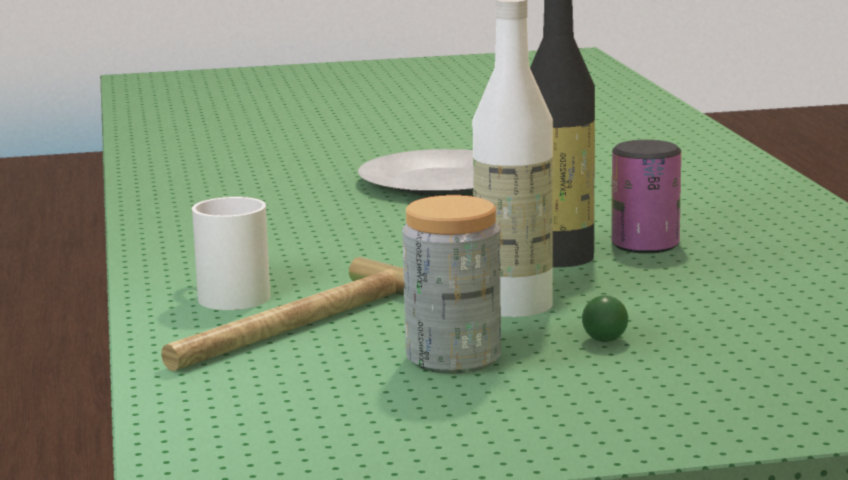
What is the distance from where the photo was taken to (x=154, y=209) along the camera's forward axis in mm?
2083

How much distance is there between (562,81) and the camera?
1774 mm

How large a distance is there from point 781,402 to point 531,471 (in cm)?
25.2

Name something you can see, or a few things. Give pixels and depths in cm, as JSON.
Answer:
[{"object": "plate", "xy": [423, 171], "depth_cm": 221.4}, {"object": "can", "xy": [646, 196], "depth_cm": 184.4}]

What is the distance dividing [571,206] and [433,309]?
341mm

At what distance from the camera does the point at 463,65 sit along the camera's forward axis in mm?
2917

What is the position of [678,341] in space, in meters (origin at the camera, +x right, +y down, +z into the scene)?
(0.234, 0.093, 1.600)

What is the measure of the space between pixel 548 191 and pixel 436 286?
20.7 centimetres

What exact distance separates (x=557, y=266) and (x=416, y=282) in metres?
0.34

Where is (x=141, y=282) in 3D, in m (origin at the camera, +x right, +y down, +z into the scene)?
(-0.294, 0.044, 1.808)

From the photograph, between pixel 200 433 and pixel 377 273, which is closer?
pixel 200 433

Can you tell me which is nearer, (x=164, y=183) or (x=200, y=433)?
(x=200, y=433)

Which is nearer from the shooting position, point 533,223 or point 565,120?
point 533,223

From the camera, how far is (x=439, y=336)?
151.9cm

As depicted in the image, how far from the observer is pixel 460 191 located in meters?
2.11

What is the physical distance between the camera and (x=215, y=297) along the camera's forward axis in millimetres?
1716

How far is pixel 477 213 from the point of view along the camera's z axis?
1505 mm

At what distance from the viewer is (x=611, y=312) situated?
5.186 ft
